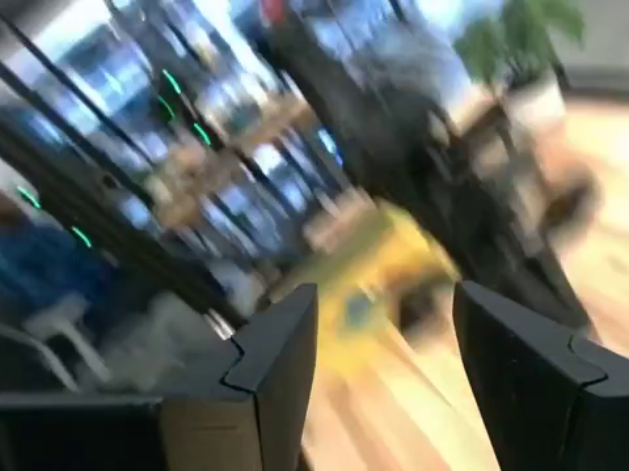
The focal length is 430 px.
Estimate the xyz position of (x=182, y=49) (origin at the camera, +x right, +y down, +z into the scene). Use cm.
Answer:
(-87.1, -124.8, 292.0)

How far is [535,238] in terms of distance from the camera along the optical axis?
293mm

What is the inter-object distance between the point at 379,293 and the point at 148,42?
2.849 meters

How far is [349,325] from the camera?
2.270 feet

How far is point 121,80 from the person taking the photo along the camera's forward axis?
289.2 cm

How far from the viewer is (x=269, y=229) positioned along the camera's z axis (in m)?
2.803

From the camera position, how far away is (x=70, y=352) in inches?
76.39

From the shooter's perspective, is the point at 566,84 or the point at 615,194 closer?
the point at 615,194

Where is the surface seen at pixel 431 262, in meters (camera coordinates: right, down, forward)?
(0.187, 0.043, 0.665)

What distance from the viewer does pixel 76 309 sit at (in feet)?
6.202

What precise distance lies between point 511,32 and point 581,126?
201 mm

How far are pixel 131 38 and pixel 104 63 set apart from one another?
24.1cm

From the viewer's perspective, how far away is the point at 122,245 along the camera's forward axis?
2.078ft

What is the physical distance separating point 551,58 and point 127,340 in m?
1.959

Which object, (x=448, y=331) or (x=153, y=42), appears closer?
(x=448, y=331)

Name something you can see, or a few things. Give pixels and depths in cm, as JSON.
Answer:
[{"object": "yellow tray", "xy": [376, 283], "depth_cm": 72.0}, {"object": "seated person", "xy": [28, 262], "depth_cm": 179.1}]

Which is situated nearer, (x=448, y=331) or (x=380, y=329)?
(x=448, y=331)

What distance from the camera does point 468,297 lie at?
0.100 m
